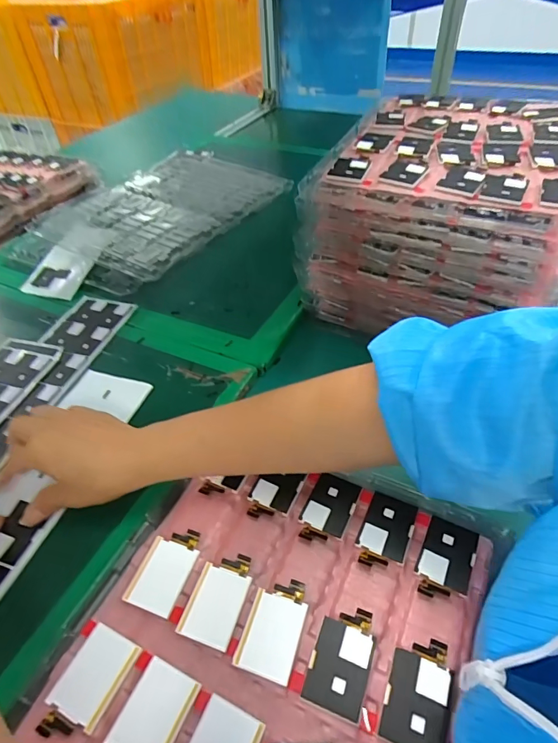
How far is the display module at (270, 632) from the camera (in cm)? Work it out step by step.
Edge pixels: (287, 597), (258, 676)
Real size ≈ 5.5 cm
Apparent size = √((287 - 258)² + (676 - 597)²) = 84 px
Focal length ≈ 440 px
Distance from the camera = focal length · real size / apparent size = 440 · 5.5 / 84 = 28.8 cm
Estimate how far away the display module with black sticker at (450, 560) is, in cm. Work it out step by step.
Edge pixels: (460, 526), (439, 585)
Real size ≈ 4.4 cm
Apparent size = √((460 - 439)² + (585 - 526)²) = 63 px
Distance from the camera = focal length · real size / apparent size = 440 · 4.4 / 63 = 30.7 cm
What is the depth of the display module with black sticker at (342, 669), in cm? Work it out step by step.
Edge pixels: (351, 626), (329, 711)
Real size ≈ 5.4 cm
Apparent size = √((351 - 329)² + (711 - 626)²) = 88 px
Distance from the camera = focal length · real size / apparent size = 440 · 5.4 / 88 = 27.0 cm
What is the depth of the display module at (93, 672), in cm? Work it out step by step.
Edge pixels: (122, 636), (66, 719)
Real size ≈ 6.0 cm
Apparent size = √((122 - 66)² + (719 - 636)²) = 100 px
Distance from the camera = focal length · real size / apparent size = 440 · 6.0 / 100 = 26.4 cm
